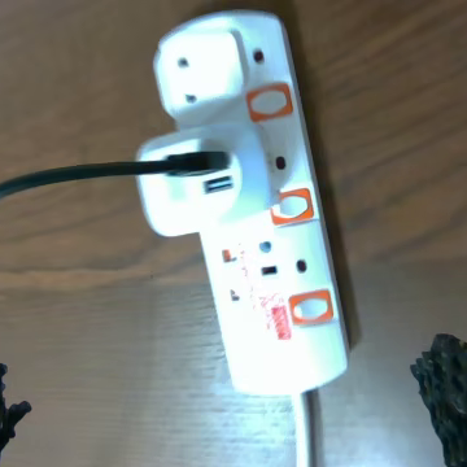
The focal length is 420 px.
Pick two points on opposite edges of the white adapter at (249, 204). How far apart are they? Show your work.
Actual span ≈ 8.8 cm
Opposite edges: (150, 224), (317, 191)
Span in pixels = √((317 − 150)² + (224 − 191)²) = 170 px
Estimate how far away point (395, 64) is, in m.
0.215
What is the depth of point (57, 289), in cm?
32.2
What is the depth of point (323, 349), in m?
0.228
